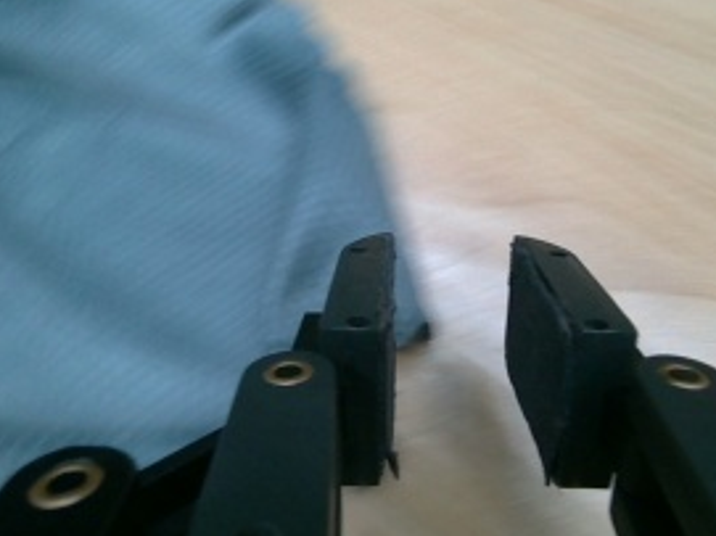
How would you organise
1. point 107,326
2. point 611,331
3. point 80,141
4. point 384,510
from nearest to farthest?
point 611,331
point 384,510
point 107,326
point 80,141

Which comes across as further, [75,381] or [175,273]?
[175,273]

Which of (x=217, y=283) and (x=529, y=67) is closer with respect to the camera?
(x=217, y=283)

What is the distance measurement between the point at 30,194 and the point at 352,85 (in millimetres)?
88

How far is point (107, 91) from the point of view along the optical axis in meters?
0.162

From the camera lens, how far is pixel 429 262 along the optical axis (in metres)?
0.137

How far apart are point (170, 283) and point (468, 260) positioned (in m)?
0.070

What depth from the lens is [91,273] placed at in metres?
0.138

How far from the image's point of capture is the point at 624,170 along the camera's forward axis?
5.63 inches

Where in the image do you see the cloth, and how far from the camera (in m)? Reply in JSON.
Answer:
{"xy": [46, 215], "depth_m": 0.147}

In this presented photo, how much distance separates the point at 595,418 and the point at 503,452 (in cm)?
4.8

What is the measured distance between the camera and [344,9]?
0.586ft

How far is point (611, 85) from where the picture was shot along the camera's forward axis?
0.156 m

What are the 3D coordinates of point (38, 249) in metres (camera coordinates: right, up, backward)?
(-0.076, 0.004, -0.143)

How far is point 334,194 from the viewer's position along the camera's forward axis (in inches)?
5.32

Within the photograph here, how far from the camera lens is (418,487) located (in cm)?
11.5

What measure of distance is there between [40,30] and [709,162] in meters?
0.189

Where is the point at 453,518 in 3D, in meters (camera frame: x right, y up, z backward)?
(0.019, -0.049, -0.111)
